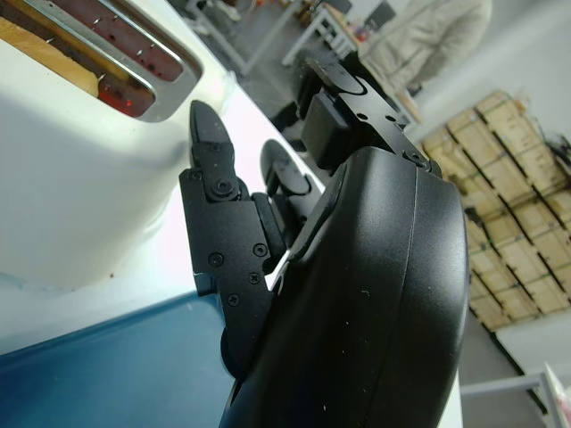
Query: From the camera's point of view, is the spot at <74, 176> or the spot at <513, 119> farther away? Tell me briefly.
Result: The spot at <513, 119> is the more distant one.
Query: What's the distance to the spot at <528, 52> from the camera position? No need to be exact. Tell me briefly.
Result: Roughly 2.4m.
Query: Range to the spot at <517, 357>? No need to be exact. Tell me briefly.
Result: Looks like 2.6m.
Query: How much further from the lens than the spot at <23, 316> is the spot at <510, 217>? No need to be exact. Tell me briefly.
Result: Approximately 2.3m.
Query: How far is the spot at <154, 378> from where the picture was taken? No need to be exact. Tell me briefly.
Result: I'd say 0.2m.
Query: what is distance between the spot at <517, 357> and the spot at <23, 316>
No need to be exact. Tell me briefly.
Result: Roughly 3.7m in a straight line.
